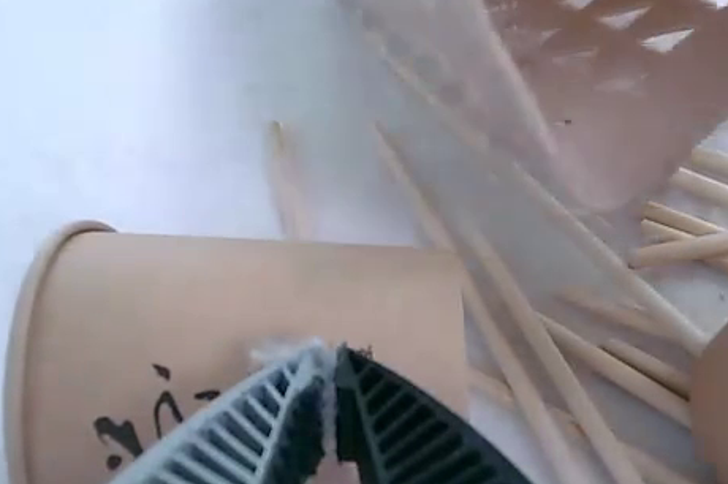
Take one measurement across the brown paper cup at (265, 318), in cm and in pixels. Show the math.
Physical span ≈ 8.1 cm
Edge pixels: (5, 394), (458, 263)
Span in the image = sqrt((458 - 5)^2 + (394 - 263)^2) = 472 px
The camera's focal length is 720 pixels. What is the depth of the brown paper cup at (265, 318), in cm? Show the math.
Depth = focal length * physical span / span in the image = 720 * 8.1 / 472 = 12.4 cm
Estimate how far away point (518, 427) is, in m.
0.166
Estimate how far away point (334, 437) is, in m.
0.124
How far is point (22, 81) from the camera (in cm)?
22.4
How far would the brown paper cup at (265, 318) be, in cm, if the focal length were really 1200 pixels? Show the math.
Depth = focal length * physical span / span in the image = 1200 * 8.1 / 472 = 20.6 cm
